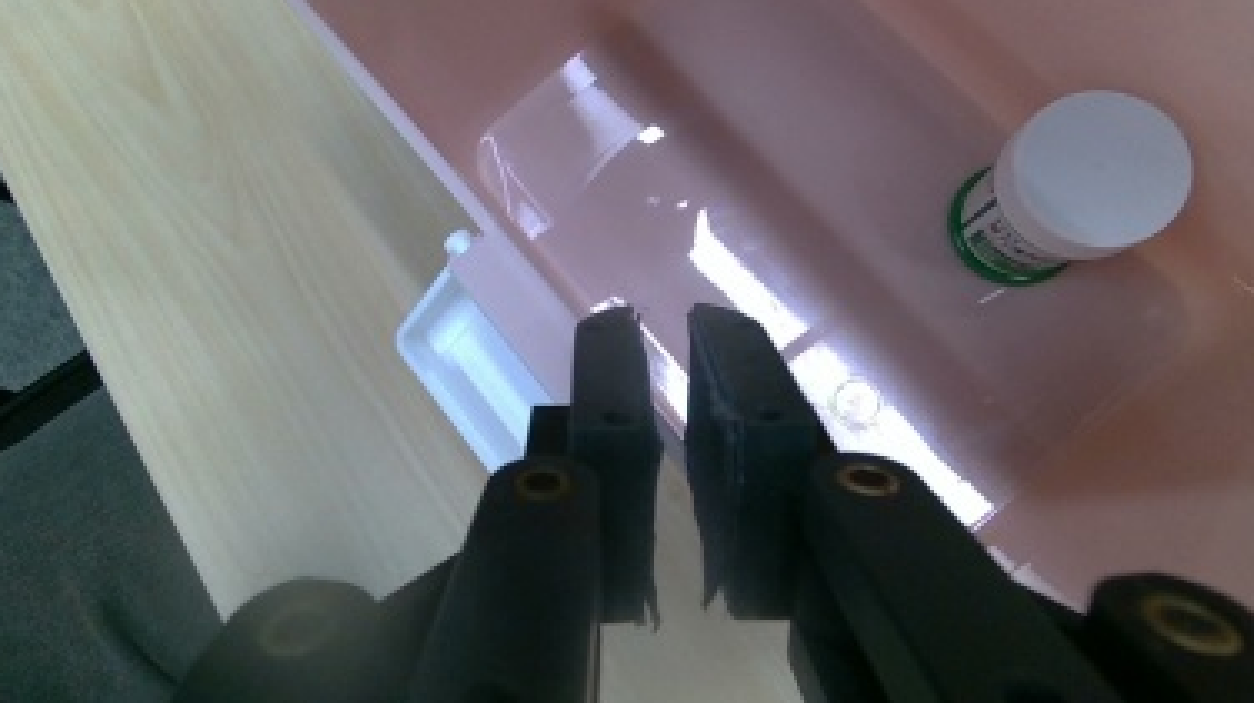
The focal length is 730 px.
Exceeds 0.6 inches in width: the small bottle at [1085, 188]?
yes
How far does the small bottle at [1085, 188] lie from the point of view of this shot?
~6.9 inches
